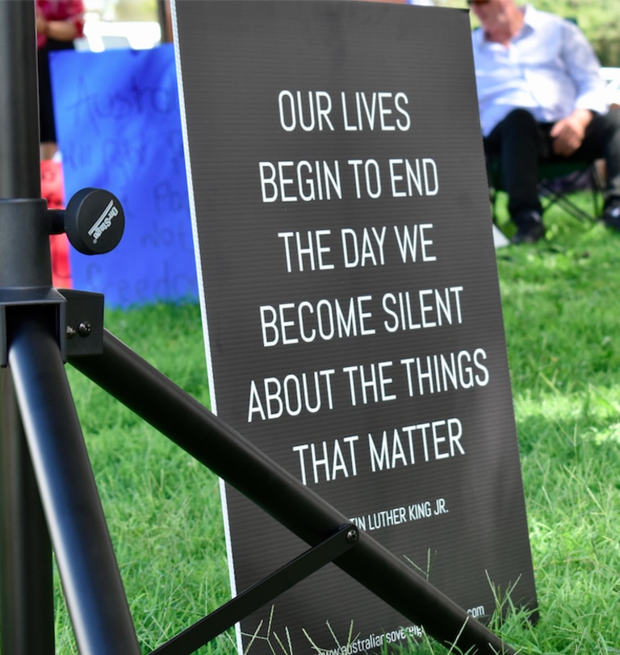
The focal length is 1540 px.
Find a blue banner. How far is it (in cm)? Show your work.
Location: (128, 168)
Endpoints: (106, 52), (152, 301)
Size in the image = sqrt((152 - 106)**2 + (301 - 52)**2) = 253 px
Actual size ~ 81.0 cm
Distance = focal length * actual size / size in the image = 1540 * 81.0 / 253 = 493.0 cm
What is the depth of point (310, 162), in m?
2.819
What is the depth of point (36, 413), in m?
2.296
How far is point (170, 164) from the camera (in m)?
4.921
